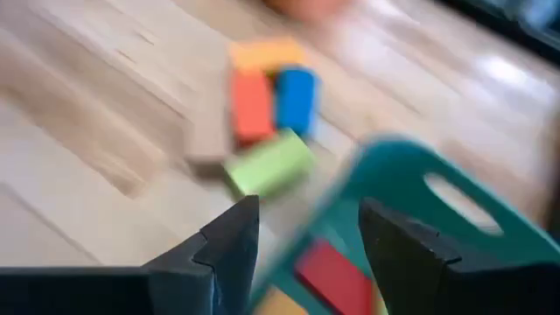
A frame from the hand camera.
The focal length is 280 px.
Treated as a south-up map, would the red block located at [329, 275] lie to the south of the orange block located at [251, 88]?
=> No.
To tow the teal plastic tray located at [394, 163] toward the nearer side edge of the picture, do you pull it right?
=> Yes.
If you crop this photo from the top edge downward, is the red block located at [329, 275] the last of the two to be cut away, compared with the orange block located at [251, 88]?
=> Yes.
